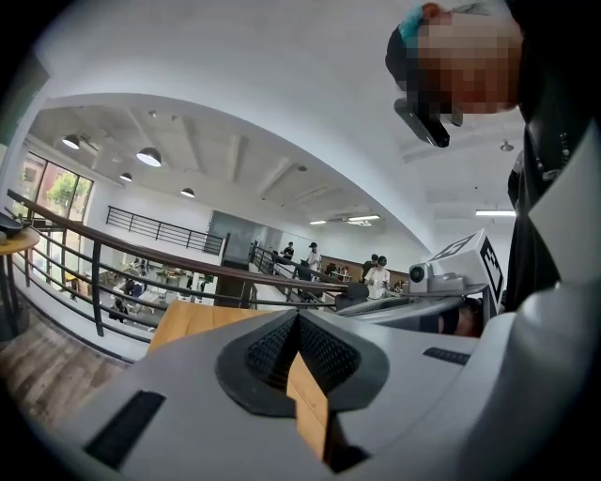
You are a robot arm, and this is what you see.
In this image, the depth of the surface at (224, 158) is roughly 4.2 metres.
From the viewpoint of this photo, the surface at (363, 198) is 1.8 metres away.
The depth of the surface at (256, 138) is 1.1 metres.
